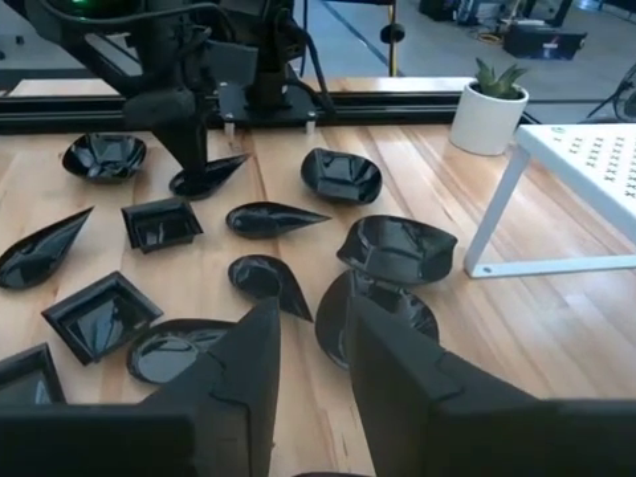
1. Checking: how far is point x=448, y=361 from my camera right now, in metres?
0.073
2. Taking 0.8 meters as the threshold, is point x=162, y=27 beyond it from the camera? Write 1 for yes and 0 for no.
0
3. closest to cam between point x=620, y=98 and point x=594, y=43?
point x=620, y=98
